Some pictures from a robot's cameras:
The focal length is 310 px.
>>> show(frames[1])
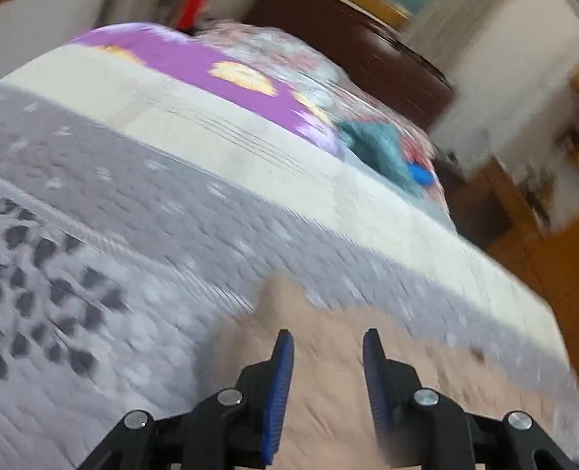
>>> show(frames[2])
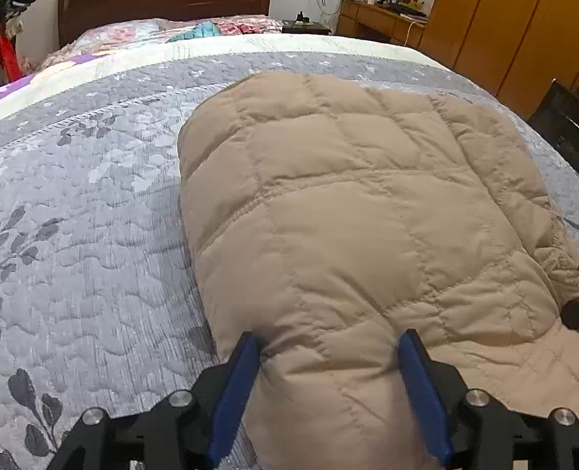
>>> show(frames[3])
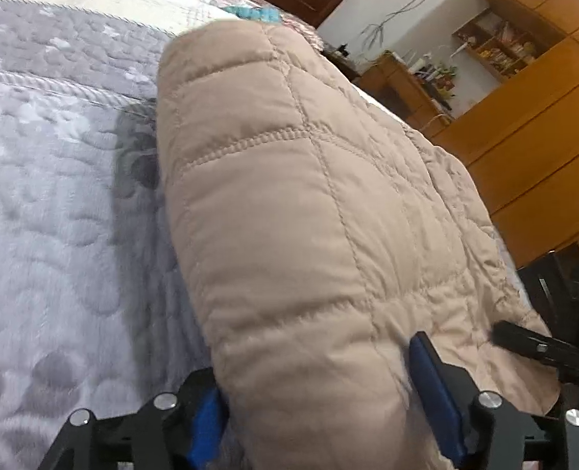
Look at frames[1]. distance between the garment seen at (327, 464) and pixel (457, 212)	283.6 cm
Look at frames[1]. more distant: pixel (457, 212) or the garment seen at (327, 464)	pixel (457, 212)
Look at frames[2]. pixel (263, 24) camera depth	194.9 cm
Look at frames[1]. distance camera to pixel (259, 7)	197.0 cm
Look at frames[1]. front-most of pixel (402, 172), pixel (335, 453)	pixel (335, 453)
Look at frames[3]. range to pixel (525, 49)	170.8 cm
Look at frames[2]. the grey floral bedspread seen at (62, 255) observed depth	19.7 cm
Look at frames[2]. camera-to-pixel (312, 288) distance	11.8 cm
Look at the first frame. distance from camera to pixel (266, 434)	6.5 cm
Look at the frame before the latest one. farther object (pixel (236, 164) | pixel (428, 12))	pixel (428, 12)
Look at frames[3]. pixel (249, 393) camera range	8.6 cm
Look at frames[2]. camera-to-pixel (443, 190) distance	15.5 cm
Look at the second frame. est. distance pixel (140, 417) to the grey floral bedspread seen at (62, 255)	19.0 cm
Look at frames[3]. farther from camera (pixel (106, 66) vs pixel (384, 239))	pixel (106, 66)
